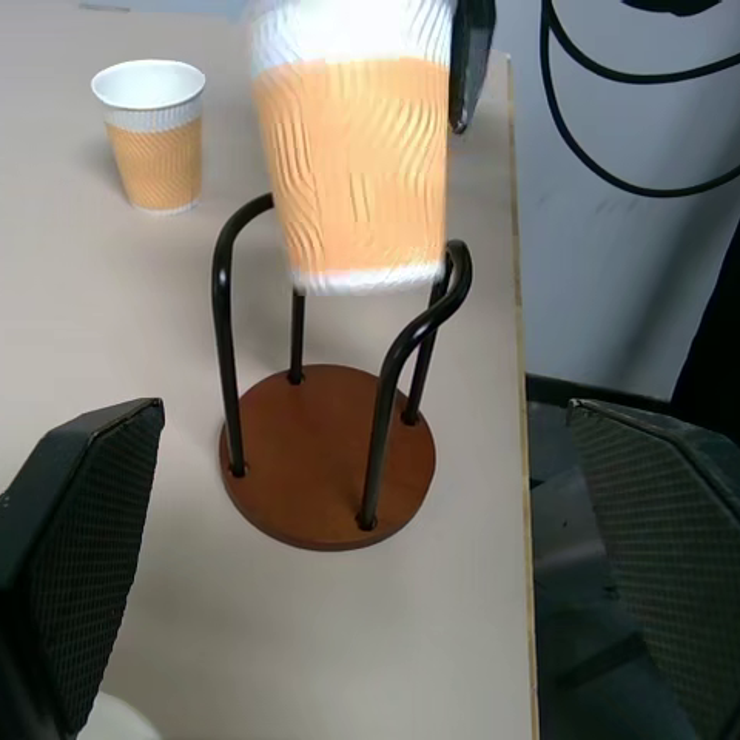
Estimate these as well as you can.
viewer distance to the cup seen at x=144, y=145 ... 15.0 inches
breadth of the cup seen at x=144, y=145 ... 2.3 inches
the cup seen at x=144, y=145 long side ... 3.9 inches
